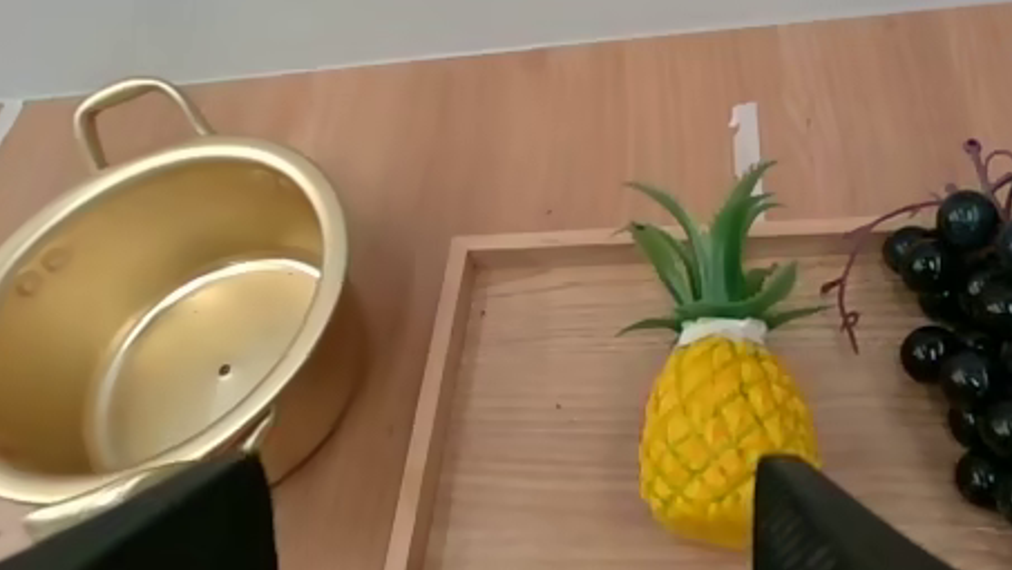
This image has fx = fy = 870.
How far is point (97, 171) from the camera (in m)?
0.378
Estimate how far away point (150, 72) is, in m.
0.513
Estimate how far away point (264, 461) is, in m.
0.326
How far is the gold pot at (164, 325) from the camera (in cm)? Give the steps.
Physical span ≈ 15.9 cm
Opposite edges: (4, 244), (322, 440)
Span in the image = √((322 − 4)² + (440 − 244)²) = 374 px
Depth = focal length × physical span ÷ span in the image = 870 × 15.9 ÷ 374 = 37.0 cm
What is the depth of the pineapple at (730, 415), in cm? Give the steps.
Physical span ≈ 11.2 cm
Opposite edges: (716, 216), (740, 548)
Span in the image = √((740 − 716)² + (548 − 216)²) = 333 px
Depth = focal length × physical span ÷ span in the image = 870 × 11.2 ÷ 333 = 29.3 cm
